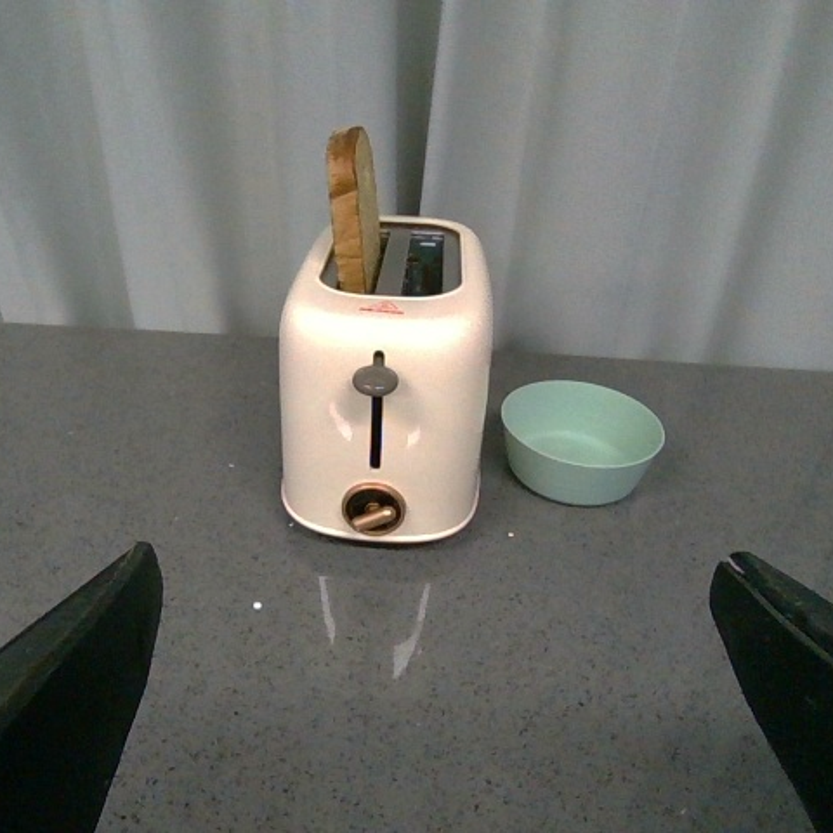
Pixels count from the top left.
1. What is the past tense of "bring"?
Brought
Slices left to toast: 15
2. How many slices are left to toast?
There are 15 slices left to toast.
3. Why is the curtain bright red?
The curtain isn't red; it is a pale grey.
4. Tell me how far into the scene the toaster near column 387, row 400 sits, measured from the camera. (Unit: inches) Number only.
15.0
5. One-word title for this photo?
Breakfast
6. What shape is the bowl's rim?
The bowl's rim is round.
